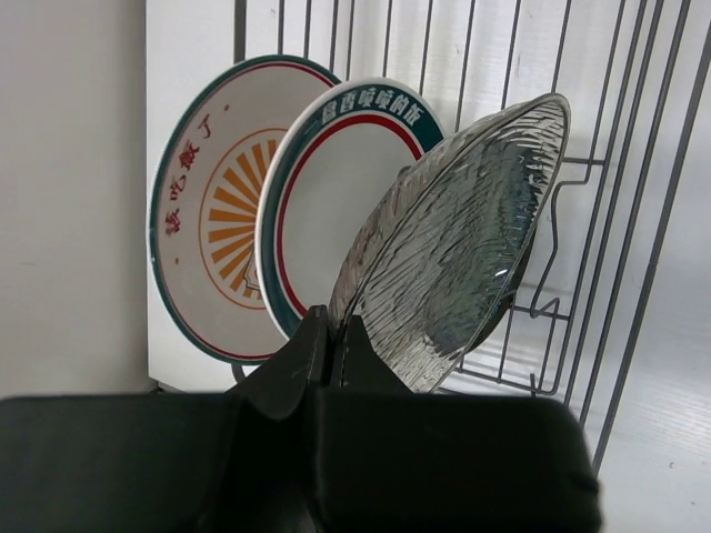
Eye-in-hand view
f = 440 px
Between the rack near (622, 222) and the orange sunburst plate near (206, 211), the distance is 28.0 cm.
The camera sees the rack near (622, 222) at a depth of 30.5 cm.
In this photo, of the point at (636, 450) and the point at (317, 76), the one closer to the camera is the point at (317, 76).
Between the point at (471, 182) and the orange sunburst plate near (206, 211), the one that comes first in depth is the point at (471, 182).
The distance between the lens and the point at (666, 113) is 28.3 cm.
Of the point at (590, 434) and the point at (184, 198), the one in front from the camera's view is the point at (184, 198).
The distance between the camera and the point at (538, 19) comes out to 30.0 cm.
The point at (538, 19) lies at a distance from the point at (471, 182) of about 21.5 cm.
